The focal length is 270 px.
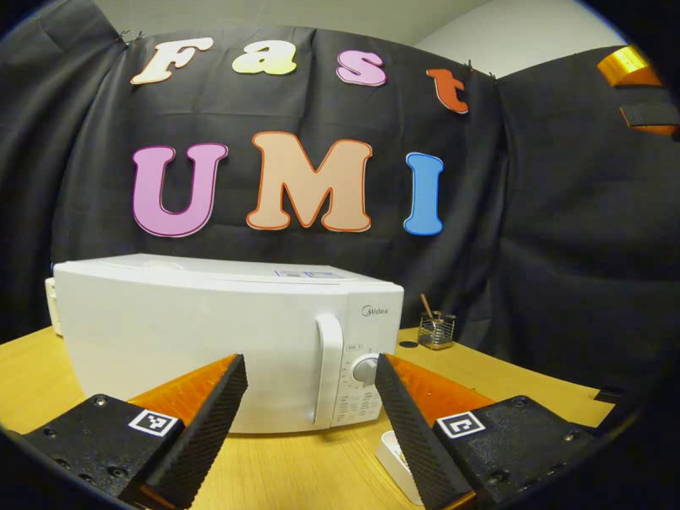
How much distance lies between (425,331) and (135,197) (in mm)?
920

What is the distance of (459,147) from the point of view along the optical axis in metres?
0.841

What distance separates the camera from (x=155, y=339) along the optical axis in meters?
0.204

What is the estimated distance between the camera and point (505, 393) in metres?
0.368

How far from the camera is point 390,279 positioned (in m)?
0.795

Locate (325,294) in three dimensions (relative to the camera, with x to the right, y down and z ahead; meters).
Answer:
(-0.013, 0.044, 0.261)

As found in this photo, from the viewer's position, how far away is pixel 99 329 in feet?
0.594

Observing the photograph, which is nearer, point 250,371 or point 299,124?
point 250,371

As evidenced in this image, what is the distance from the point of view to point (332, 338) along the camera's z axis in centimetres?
24.7

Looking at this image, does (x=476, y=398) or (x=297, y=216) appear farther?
(x=297, y=216)

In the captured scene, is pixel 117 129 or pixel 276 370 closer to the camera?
pixel 276 370

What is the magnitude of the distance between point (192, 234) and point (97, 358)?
50.9 cm

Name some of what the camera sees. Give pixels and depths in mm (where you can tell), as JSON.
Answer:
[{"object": "white toaster", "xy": [50, 316]}, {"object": "white microwave", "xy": [193, 328], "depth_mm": 217}]

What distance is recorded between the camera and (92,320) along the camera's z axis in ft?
0.582

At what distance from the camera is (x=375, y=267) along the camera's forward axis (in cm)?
76.8

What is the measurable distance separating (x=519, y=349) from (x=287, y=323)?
0.963 m

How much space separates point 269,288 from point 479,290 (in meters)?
0.911

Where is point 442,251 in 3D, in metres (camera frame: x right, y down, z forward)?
(0.330, -0.009, 0.821)
